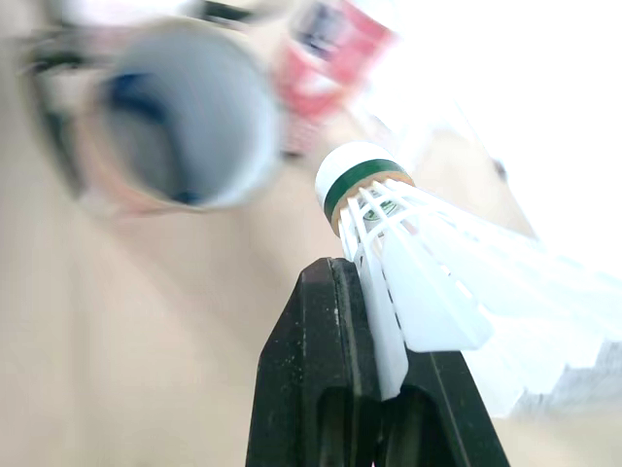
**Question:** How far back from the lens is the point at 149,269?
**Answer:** 23.3 cm

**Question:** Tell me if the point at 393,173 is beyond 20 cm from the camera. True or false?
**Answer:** False

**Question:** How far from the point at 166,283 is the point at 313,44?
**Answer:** 19.7 cm

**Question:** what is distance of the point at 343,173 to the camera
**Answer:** 10.3 cm

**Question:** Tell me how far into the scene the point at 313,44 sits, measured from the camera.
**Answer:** 27.7 cm

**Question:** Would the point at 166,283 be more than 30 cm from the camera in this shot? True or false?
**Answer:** False

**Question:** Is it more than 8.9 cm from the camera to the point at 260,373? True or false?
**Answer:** False

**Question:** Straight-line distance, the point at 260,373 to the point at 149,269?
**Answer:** 19.5 cm

